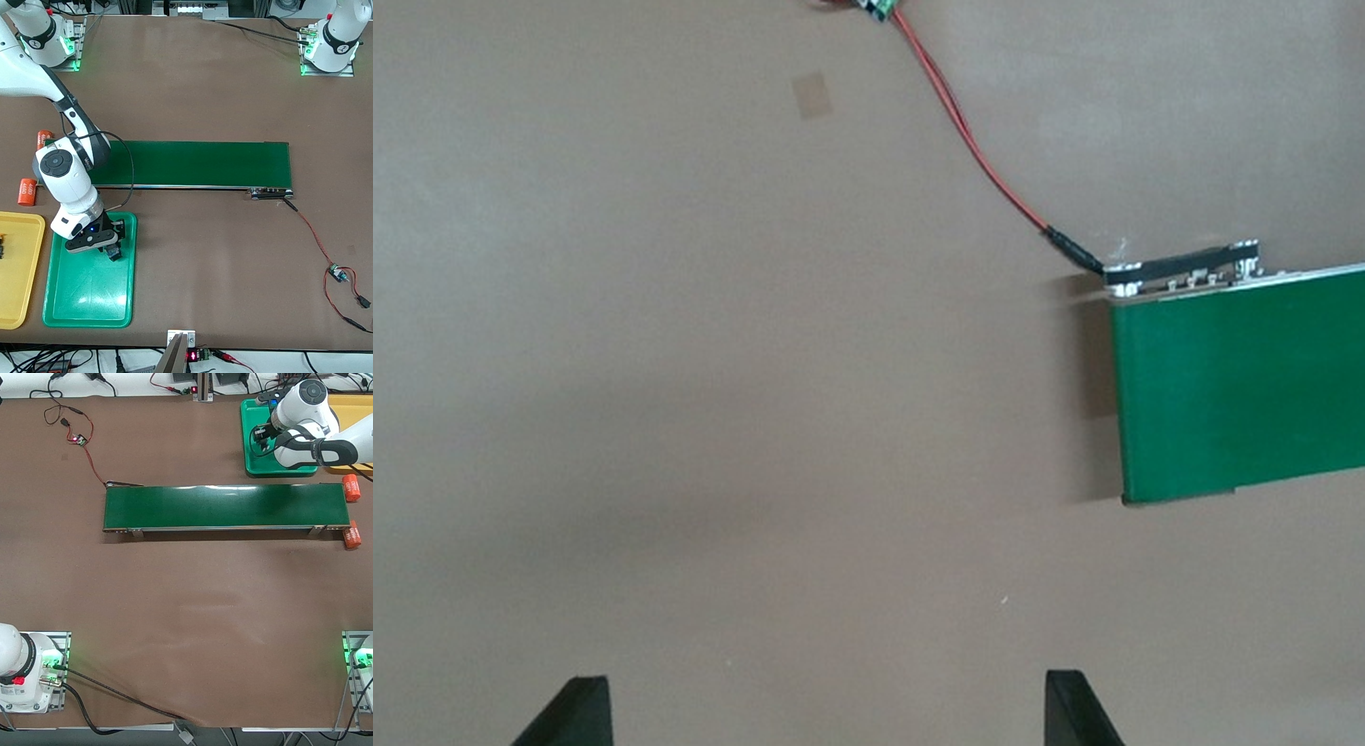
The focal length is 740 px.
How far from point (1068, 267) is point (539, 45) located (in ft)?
1.38

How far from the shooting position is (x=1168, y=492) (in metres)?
0.54

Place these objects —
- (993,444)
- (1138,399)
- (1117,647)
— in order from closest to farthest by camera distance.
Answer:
(1138,399) < (993,444) < (1117,647)

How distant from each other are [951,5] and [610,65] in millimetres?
248

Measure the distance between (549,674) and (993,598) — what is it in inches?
15.70

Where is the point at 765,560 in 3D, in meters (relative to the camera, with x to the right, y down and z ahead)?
(-0.088, 0.160, 0.621)

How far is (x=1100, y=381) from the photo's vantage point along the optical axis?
594 mm

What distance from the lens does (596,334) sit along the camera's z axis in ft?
1.91

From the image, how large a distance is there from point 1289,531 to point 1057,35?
0.45 metres

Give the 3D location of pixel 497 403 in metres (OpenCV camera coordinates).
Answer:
(-0.298, 0.025, 0.591)

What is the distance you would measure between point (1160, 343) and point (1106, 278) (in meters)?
0.06

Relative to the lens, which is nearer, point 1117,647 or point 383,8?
point 383,8

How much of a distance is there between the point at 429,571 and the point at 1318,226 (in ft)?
2.55

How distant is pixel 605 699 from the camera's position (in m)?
0.15

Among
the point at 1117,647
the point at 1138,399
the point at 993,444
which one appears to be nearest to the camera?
the point at 1138,399

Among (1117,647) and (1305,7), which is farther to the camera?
(1117,647)

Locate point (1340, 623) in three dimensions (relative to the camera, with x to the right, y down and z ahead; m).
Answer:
(0.425, 0.225, 0.640)

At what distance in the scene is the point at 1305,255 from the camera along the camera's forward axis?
1.889ft

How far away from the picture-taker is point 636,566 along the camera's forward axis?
2.034 feet

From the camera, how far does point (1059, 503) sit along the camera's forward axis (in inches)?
24.21

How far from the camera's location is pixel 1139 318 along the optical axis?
516mm

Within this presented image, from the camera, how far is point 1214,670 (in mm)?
648

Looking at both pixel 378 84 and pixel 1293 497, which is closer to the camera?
pixel 378 84
